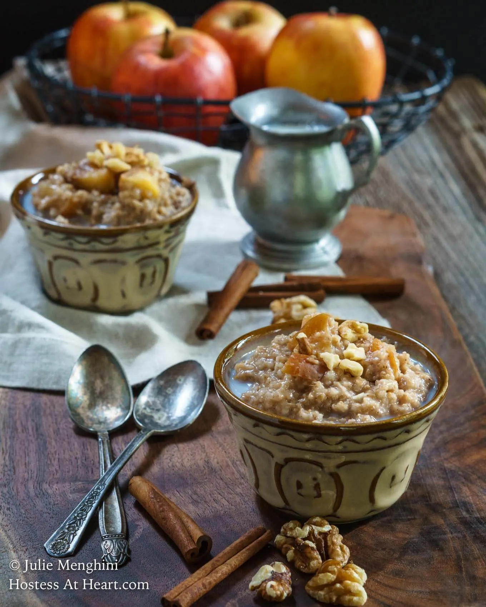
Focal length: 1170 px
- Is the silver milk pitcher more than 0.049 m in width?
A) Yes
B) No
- A) Yes
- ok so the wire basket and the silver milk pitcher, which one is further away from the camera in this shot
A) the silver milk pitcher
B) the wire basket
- B) the wire basket
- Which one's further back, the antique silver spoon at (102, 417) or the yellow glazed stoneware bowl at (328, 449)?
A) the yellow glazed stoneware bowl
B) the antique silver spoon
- B) the antique silver spoon
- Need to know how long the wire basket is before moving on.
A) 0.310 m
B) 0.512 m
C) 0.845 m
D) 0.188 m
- A) 0.310 m
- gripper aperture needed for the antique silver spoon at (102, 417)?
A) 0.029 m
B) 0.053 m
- A) 0.029 m
